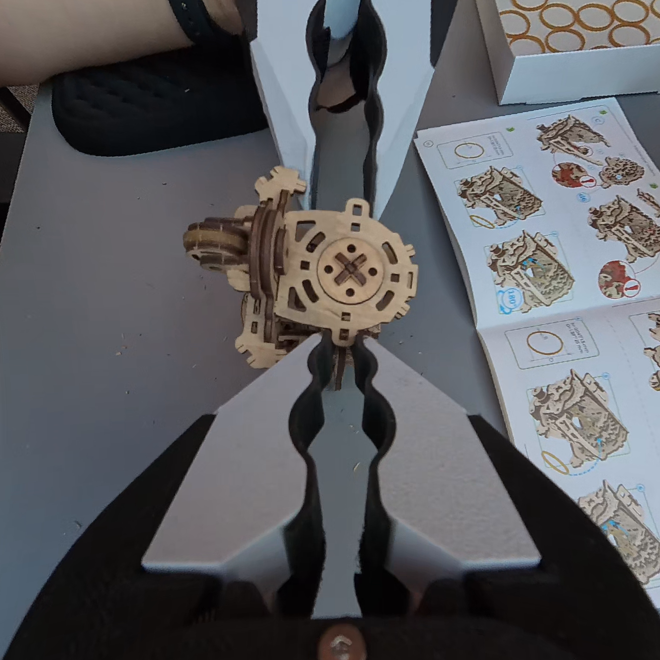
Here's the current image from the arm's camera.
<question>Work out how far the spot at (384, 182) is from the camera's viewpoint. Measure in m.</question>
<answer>0.17 m</answer>
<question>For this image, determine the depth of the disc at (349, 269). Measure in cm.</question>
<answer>15 cm</answer>
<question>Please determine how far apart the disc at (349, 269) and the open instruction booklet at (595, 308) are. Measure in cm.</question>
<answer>17 cm</answer>
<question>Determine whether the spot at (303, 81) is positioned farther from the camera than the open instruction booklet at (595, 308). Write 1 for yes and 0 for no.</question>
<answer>0</answer>
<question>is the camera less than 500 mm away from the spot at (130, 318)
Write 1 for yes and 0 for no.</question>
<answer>1</answer>
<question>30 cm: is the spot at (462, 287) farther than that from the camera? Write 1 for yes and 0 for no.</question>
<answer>0</answer>
